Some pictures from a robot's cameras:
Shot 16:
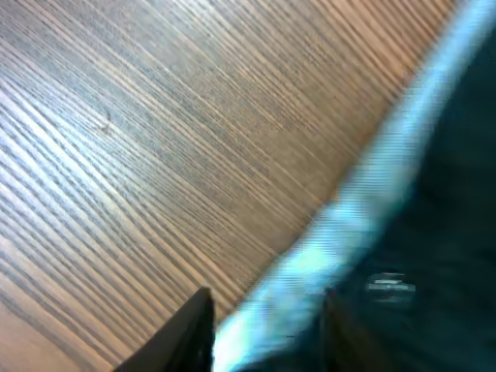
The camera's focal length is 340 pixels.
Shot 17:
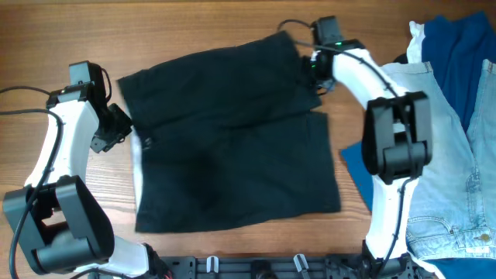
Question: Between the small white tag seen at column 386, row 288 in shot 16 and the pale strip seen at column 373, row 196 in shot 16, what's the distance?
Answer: 0.051 meters

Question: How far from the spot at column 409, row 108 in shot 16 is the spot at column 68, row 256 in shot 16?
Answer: 0.189 meters

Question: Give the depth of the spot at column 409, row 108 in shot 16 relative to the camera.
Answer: 0.145 meters

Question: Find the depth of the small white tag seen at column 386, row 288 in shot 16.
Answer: 0.170 meters

